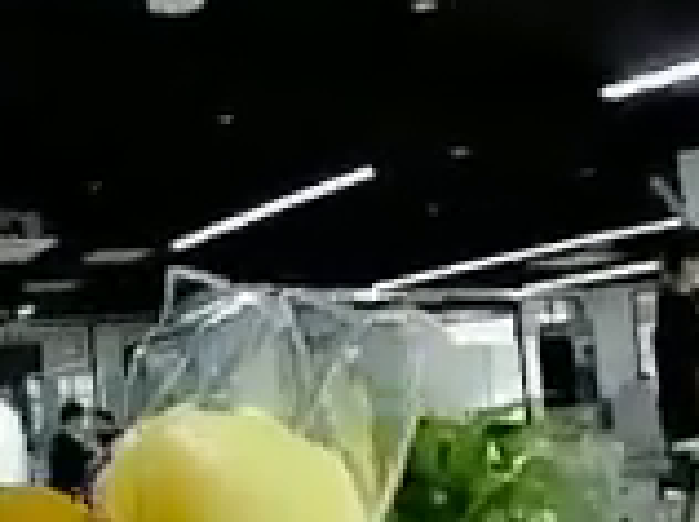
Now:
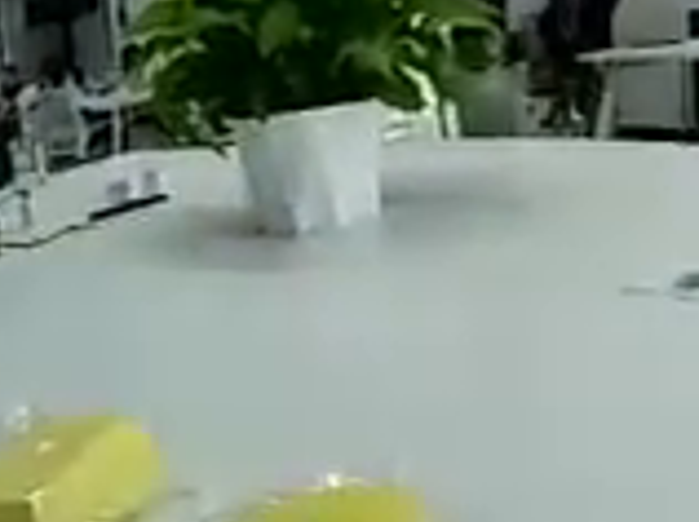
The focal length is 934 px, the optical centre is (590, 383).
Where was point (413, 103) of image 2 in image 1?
out of view
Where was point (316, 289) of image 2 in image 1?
out of view
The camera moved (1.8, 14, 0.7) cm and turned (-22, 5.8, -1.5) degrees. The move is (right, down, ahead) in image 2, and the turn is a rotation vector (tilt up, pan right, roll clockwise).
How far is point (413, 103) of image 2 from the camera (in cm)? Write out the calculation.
Match in image 1: out of view, so can't triangulate
Estimated depth: about 88.1 cm
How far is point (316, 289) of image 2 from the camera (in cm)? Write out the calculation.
Match in image 1: out of view, so can't triangulate
Estimated depth: about 74.5 cm
